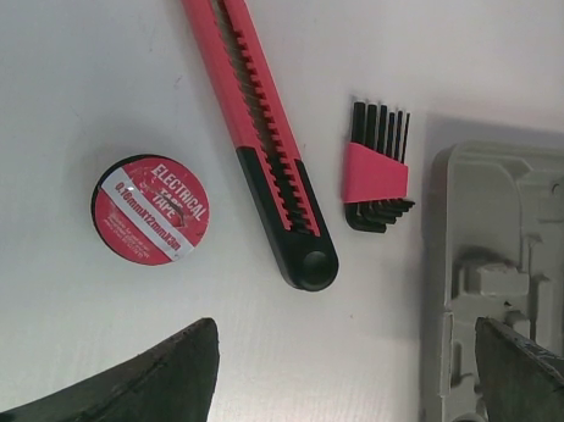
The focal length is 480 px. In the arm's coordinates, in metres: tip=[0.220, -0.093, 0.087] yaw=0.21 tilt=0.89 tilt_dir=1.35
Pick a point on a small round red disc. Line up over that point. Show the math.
Small round red disc: pixel (149, 203)
Spot straight below the gripper: (268, 298)
Gap right in the image: about -0.050 m
Gap up in the image: about 0.042 m
Image right, in the arm's axes = (cos(yaw), sin(yaw)) = (cos(0.21), sin(0.21)) = (0.978, 0.208)
Image up, in the arm's axes = (-sin(yaw), cos(yaw)) = (-0.208, 0.978)
Move = gap right * image right + gap up * image up = -0.050 * (0.978, 0.208) + 0.042 * (-0.208, 0.978) = (-0.058, 0.031) m
New position = tip + move = (0.220, -0.093) + (-0.058, 0.031) = (0.162, -0.062) m
Distance to move = sqrt((-0.058)^2 + 0.031^2) = 0.066 m
Lined up already (within 0.02 m)? 0.066 >= 0.02, so no
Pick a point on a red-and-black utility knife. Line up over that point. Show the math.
Red-and-black utility knife: pixel (266, 148)
Spot straight below the gripper: (268, 298)
Gap right in the image: about -0.003 m
Gap up in the image: about 0.066 m
Image right, in the arm's axes = (cos(yaw), sin(yaw)) = (cos(0.21), sin(0.21)) = (0.978, 0.208)
Image up, in the arm's axes = (-sin(yaw), cos(yaw)) = (-0.208, 0.978)
Move = gap right * image right + gap up * image up = -0.003 * (0.978, 0.208) + 0.066 * (-0.208, 0.978) = (-0.017, 0.064) m
New position = tip + move = (0.220, -0.093) + (-0.017, 0.064) = (0.203, -0.029) m
Distance to move = sqrt((-0.017)^2 + 0.064^2) = 0.066 m
Lined up already (within 0.02 m)? 0.066 >= 0.02, so no
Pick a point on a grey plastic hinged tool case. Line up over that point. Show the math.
Grey plastic hinged tool case: pixel (521, 216)
Spot straight below the gripper: (268, 298)
Gap right in the image: about 0.150 m
Gap up in the image: about 0.039 m
Image right, in the arm's axes = (cos(yaw), sin(yaw)) = (cos(0.21), sin(0.21)) = (0.978, 0.208)
Image up, in the arm's axes = (-sin(yaw), cos(yaw)) = (-0.208, 0.978)
Move = gap right * image right + gap up * image up = 0.150 * (0.978, 0.208) + 0.039 * (-0.208, 0.978) = (0.139, 0.069) m
New position = tip + move = (0.220, -0.093) + (0.139, 0.069) = (0.359, -0.024) m
Distance to move = sqrt(0.139^2 + 0.069^2) = 0.155 m
Lined up already (within 0.02 m)? 0.155 >= 0.02, so no
